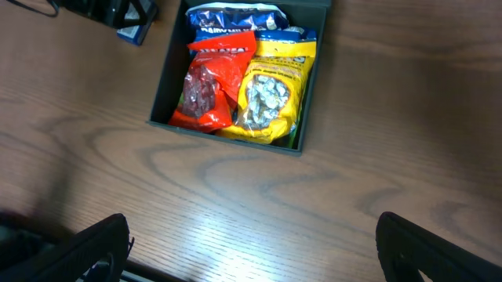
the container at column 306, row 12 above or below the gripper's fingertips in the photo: above
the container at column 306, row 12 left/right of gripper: right
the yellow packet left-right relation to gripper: right
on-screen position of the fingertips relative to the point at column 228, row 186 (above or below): below
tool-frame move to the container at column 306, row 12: 7.0 cm right; 8.4 cm up; 28.3 cm forward
